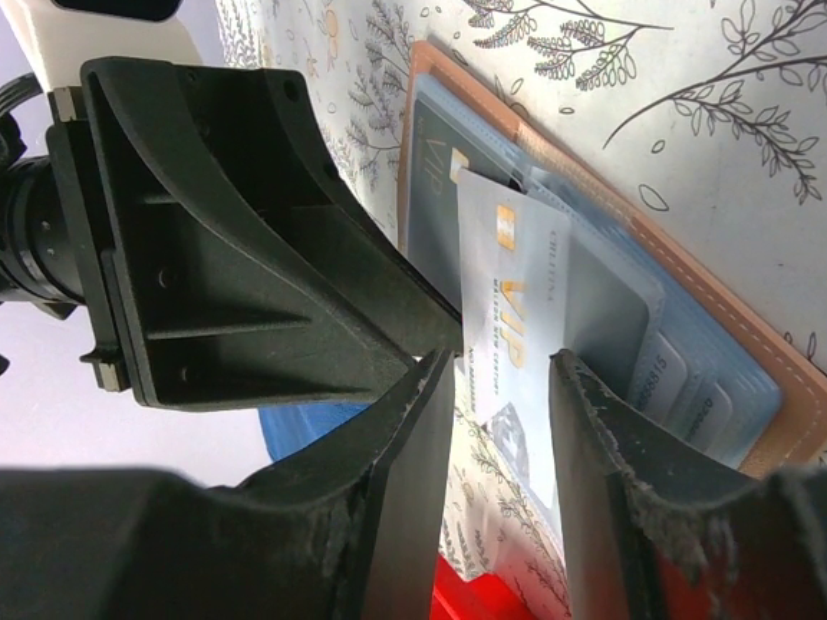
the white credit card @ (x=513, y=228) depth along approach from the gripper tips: 3 centimeters
